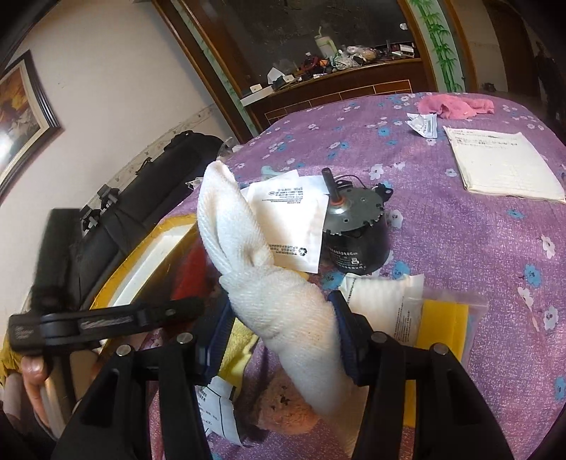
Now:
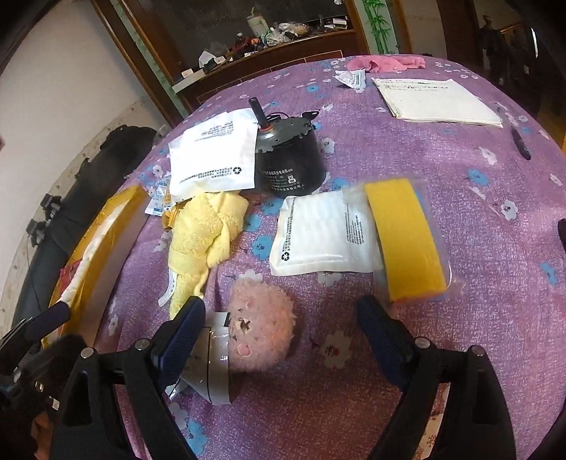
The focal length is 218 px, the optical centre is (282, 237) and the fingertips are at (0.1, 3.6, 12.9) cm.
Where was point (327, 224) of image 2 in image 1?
[380, 316]
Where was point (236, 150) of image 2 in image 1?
[304, 227]
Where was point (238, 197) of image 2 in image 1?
[299, 281]
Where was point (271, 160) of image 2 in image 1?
[338, 241]
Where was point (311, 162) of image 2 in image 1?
[376, 241]
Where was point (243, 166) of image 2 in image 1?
[309, 247]
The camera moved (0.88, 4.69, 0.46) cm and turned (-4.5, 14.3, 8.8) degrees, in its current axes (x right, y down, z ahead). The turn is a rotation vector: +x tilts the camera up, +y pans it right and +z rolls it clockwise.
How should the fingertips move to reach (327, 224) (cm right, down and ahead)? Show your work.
Match in image 1: (380, 316)
Lens distortion: too large to triangulate
Estimated depth ≈ 15.3 cm
Right of the camera = (x - centre x) × depth / focal length = (327 - 282) × 15.3 / 218 = 3.2 cm
Down from the camera = (y - centre y) × depth / focal length = (224 - 237) × 15.3 / 218 = -0.9 cm
Offset = (right, down, depth) - fingertips = (3.2, -0.9, 15.3) - (0.1, 3.6, 12.9) = (3.1, -4.5, 2.4) cm
If I closed now, would that point be between the fingertips? no
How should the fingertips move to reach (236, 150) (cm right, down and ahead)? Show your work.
Match in image 1: (304, 227)
Lens distortion: too large to triangulate
Estimated depth ≈ 15.5 cm
Right of the camera ≈ -3.5 cm
Down from the camera ≈ -6.7 cm
Offset = (right, down, depth) - fingertips = (-3.5, -6.7, 15.5) - (0.1, 3.6, 12.9) = (-3.6, -10.3, 2.6) cm
If I closed now, would that point be between the fingertips? no
